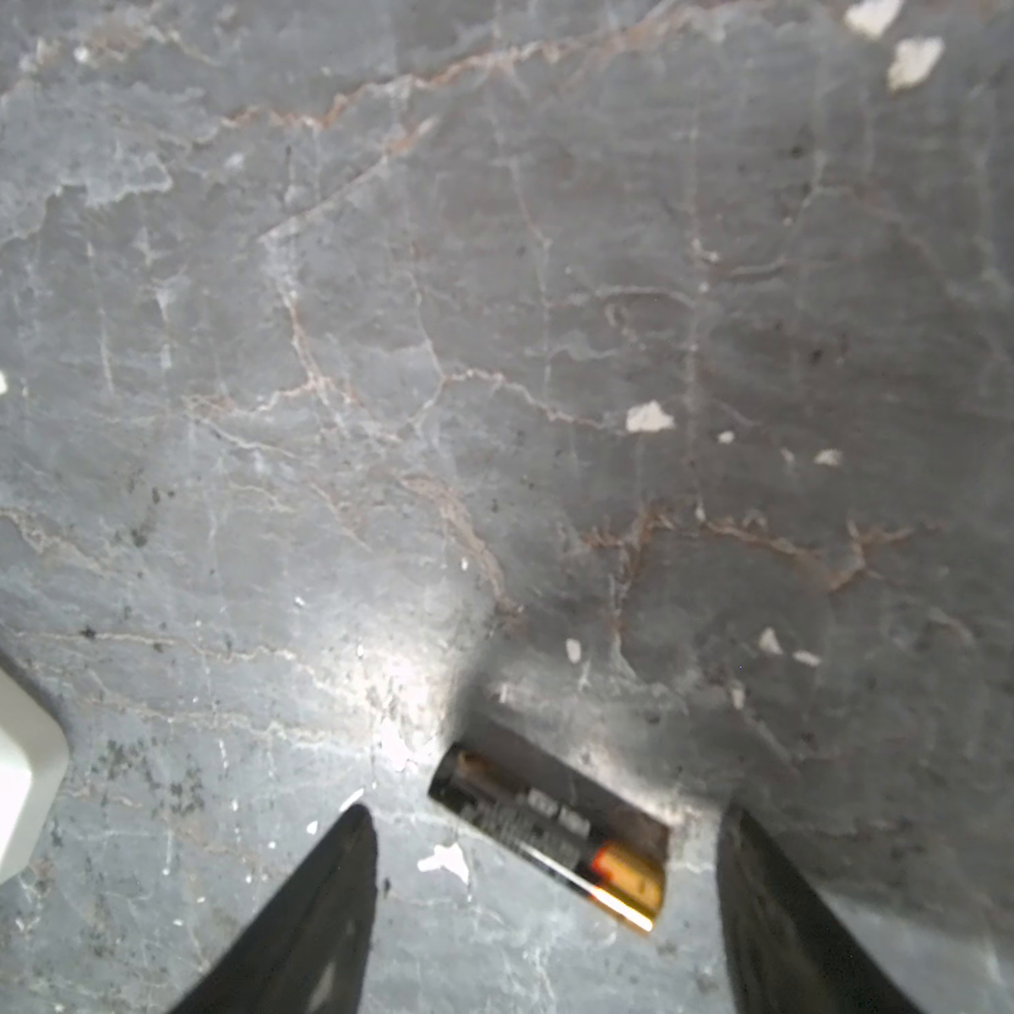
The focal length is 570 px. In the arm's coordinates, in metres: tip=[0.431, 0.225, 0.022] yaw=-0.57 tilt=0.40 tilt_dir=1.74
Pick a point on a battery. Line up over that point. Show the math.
Battery: pixel (567, 839)
Going straight down, the gripper lands at: (556, 793)
Gap right in the picture ≈ 0.003 m
Gap up in the picture ≈ -0.006 m
Picture right, in the arm's axes = (cos(yaw), sin(yaw)) = (cos(-0.57), sin(-0.57)) = (0.842, -0.540)
Picture up, in the arm's axes = (-sin(yaw), cos(yaw)) = (0.540, 0.842)
Move = gap right · picture right + gap up · picture up = 0.003 · (0.842, -0.540) + (-0.006) · (0.540, 0.842) = (-0.001, -0.007) m
Goal = tip + move = (0.431, 0.225) + (-0.001, -0.007) = (0.430, 0.218) m
Distance to move = √((-0.001)² + (-0.007)²) = 0.007 m
Already lined up (within 0.02 m)? 0.007 < 0.02, so yes
